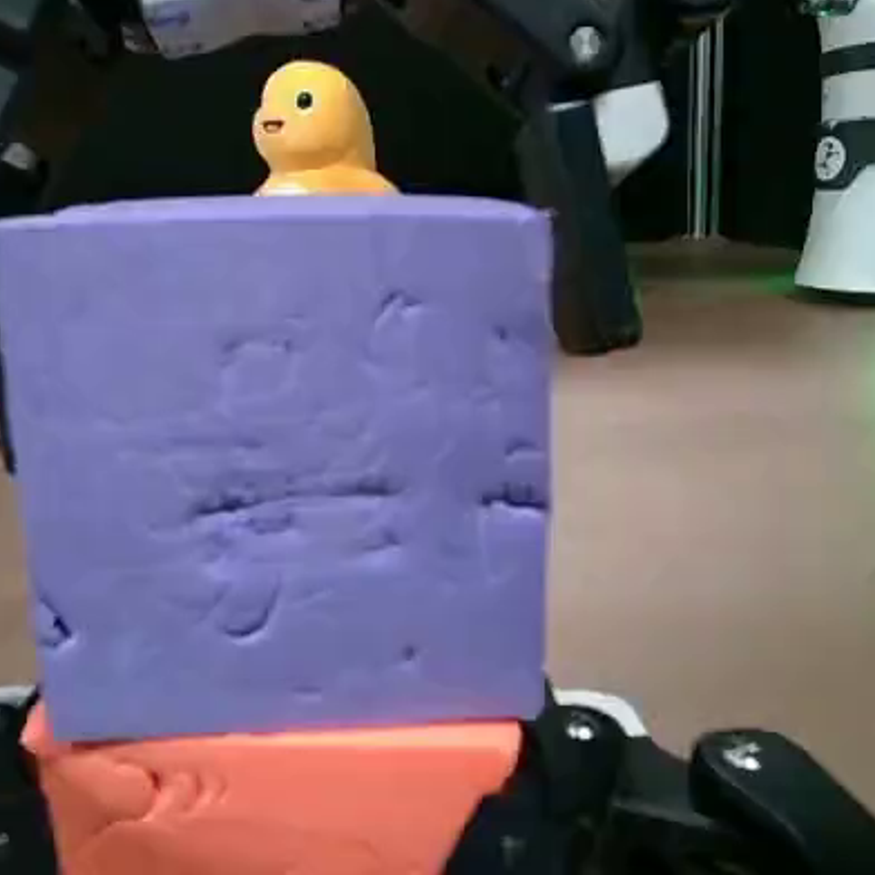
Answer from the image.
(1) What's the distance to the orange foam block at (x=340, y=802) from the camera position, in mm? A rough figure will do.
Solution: roughly 101 millimeters
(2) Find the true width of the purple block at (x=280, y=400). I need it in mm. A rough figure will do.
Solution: roughly 59 millimeters
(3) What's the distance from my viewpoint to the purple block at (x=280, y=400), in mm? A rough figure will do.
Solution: roughly 95 millimeters
